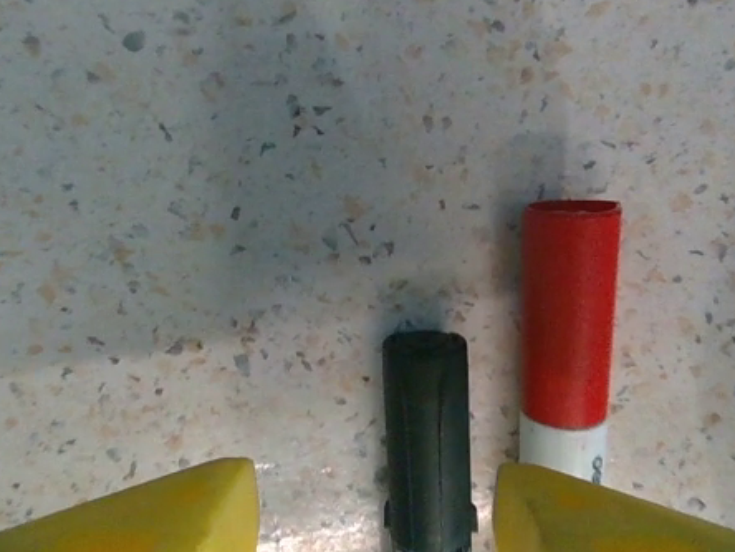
Does the red cap @ (570,312) lie beyond 200 mm of the camera? True or false?
false

How much is the distance from the black cap @ (429,435) to the red cap @ (570,312) (mm)? Reply in plain English.
~32 mm

I'd like the distance from the camera to the surface at (550,327). I need it in mm. Reply in plain English.
About 109 mm from the camera.

How far does the camera sit from the black cap @ (429,435) (mm)? Reply in plain English.
111 mm, roughly.

Taking depth into account, what's the distance between the surface at (658,390) and the surface at (376,400) (mm)? Reply in plain English.
~58 mm

The surface at (101,544) and the surface at (734,441): how much farther off is the second one (mm)? Reply in plain English.
Roughly 65 mm.

Where along the depth axis is the surface at (661,305), counting from the camera (mm)? Reply in plain English.
Its depth is about 126 mm.

